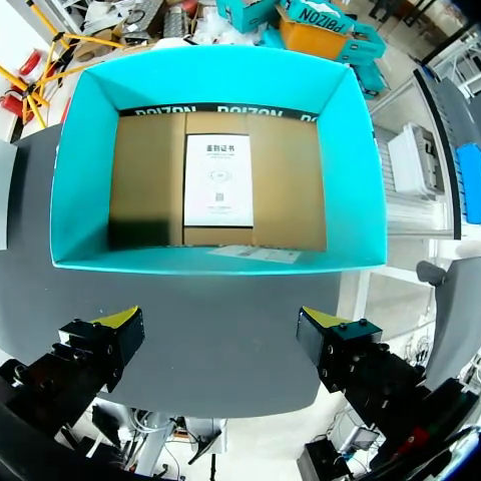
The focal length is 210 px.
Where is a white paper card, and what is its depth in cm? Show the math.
Location: (216, 179)
Edge pixels: (185, 181), (252, 181)
Apparent span = 252 - 185 = 67 px
Real span ≈ 11.2 cm
Depth = focal length × real span / apparent span = 210 × 11.2 / 67 = 35.1 cm
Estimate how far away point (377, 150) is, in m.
0.194
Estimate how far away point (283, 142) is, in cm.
34.1
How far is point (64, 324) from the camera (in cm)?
35.0
